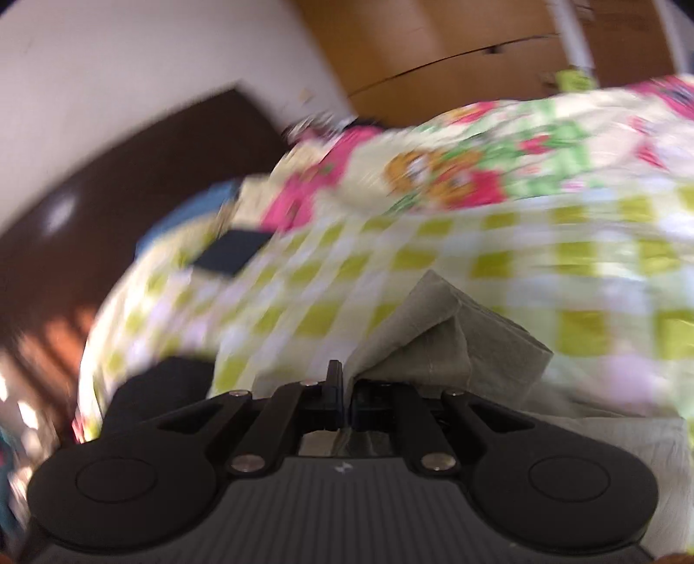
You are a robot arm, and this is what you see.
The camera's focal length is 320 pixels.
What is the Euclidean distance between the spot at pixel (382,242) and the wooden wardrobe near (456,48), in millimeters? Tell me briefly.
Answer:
Straight line: 1913 mm.
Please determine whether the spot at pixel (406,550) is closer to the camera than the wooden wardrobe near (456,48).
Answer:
Yes
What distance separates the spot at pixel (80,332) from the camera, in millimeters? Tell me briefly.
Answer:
Around 718 mm.
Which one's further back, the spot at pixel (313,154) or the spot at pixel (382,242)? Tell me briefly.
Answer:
The spot at pixel (313,154) is farther.
